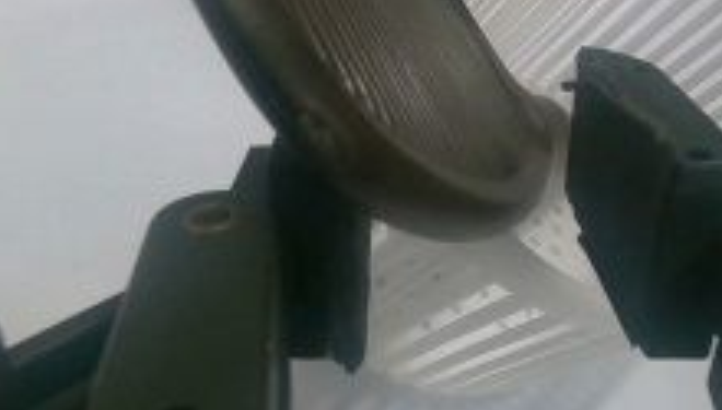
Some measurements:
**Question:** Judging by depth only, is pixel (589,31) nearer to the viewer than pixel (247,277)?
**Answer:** No.

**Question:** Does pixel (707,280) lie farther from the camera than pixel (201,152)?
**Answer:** No.

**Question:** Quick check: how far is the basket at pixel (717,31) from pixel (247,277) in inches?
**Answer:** 7.1 inches.

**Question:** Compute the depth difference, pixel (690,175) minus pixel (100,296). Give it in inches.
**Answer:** -4.0 inches.

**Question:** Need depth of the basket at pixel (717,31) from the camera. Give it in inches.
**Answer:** 7.8 inches.

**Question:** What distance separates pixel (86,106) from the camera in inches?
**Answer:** 7.7 inches.

